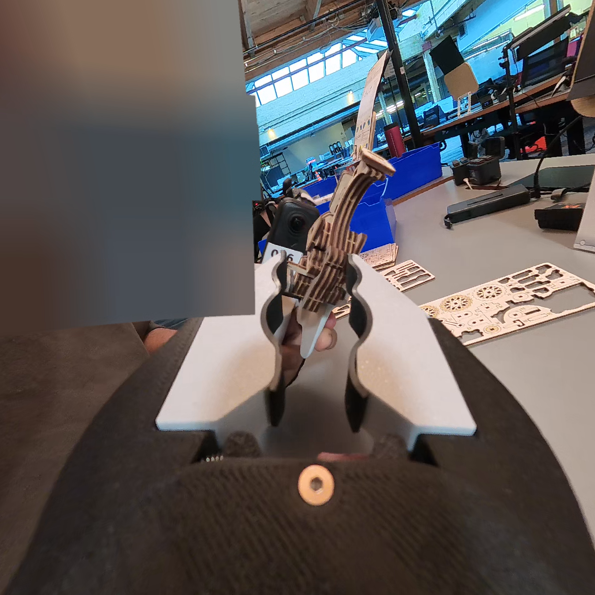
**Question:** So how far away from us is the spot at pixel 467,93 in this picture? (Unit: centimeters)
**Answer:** 224.7 cm

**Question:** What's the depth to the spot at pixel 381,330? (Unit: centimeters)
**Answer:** 8.7 cm

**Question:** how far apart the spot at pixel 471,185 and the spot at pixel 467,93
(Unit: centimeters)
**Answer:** 232.1 cm

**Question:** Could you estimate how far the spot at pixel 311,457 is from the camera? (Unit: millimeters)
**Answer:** 241 mm

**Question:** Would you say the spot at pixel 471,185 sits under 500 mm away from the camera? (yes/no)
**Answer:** no

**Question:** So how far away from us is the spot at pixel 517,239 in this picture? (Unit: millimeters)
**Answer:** 381 mm

